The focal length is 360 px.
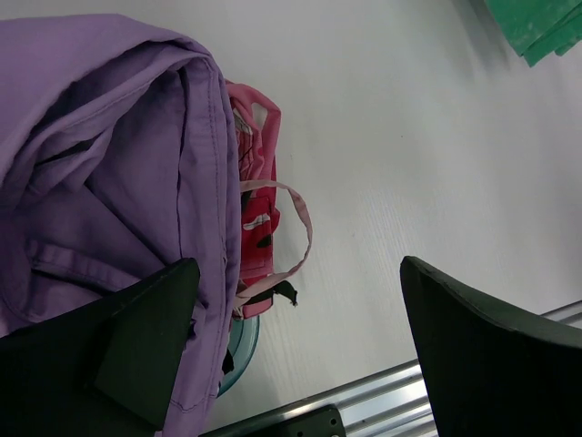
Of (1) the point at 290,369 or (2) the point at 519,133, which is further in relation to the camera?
(2) the point at 519,133

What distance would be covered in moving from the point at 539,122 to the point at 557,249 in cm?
17.4

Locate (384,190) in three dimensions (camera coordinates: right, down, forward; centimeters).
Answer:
(10.9, -3.5, 43.5)

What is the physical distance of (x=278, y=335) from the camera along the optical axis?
0.406m

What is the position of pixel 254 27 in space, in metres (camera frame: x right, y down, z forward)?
(-0.049, -0.227, 0.418)

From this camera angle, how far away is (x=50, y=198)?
0.524ft

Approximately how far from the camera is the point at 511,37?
39.8 centimetres

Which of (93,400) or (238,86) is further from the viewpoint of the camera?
(238,86)

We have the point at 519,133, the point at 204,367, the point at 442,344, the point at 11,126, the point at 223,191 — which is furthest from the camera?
the point at 519,133

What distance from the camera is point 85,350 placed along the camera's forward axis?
7.3 cm

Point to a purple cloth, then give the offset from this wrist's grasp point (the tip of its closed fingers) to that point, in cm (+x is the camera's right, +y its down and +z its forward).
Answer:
(109, 164), offset (-9.1, -4.6, 2.2)

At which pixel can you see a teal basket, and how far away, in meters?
(238, 341), 0.320 meters

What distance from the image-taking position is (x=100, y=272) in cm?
17.6

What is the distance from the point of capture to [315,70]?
0.428 metres

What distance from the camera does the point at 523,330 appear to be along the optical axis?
7.2cm

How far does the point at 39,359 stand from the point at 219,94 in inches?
5.10

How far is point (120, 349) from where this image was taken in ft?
0.284

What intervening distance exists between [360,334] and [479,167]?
0.264 metres

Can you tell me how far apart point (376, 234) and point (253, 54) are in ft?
0.852

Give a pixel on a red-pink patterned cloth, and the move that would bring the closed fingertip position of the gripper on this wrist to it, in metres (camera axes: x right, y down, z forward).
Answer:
(255, 182), offset (-0.033, -0.048, 0.136)
